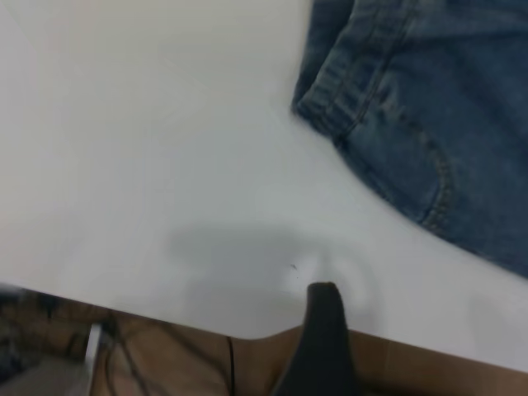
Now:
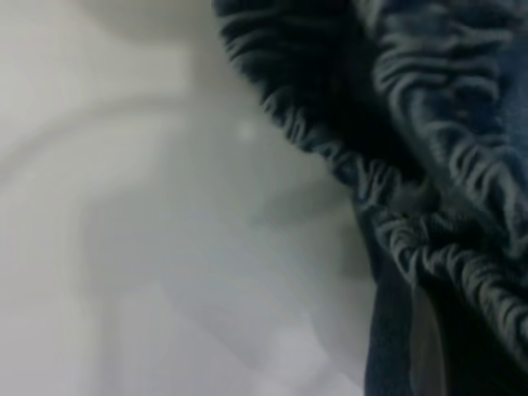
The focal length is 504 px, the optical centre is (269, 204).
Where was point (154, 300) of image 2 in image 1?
[273, 156]
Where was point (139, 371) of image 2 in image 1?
[264, 186]
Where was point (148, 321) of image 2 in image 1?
[270, 164]
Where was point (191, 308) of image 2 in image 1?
[288, 161]
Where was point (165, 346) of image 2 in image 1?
[276, 175]
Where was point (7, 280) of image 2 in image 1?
[217, 138]
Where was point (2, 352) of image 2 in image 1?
[211, 167]
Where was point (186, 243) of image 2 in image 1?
[287, 134]
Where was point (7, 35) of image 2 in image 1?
[230, 52]
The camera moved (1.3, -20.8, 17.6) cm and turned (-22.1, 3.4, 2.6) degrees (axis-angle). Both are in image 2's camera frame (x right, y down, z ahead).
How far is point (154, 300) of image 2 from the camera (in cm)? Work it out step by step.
Match in image 1: (273, 156)
Lens distortion: small
Corrected for the turn = (273, 156) rotated by (22.1, -3.4, -2.6) degrees = (234, -58)
Shift in y = -58 − 300 = -358 px
Pixels from centre = -58 − 204 = -262 px
Depth = (focal length × move down − pixels from centre × move ahead) ÷ shift = (504 × (-20.8) − (-262) × 17.6) ÷ (-358) = (-10483.2 − (-4611.2)) ÷ (-358) = -5872 ÷ (-358) = 16.4 cm
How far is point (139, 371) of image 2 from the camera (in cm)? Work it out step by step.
Match in image 1: (264, 186)
Lens distortion: small
Corrected for the turn = (264, 186) rotated by (22.1, -3.4, -2.6) degrees = (226, -21)
Shift in y = -21 − 371 = -392 px
Pixels from centre = -21 − 204 = -225 px
Depth = (focal length × move down − pixels from centre × move ahead) ÷ shift = (504 × (-20.8) − (-225) × 17.6) ÷ (-392) = (-10483.2 − (-3960)) ÷ (-392) = -6523.2 ÷ (-392) = 16.6 cm
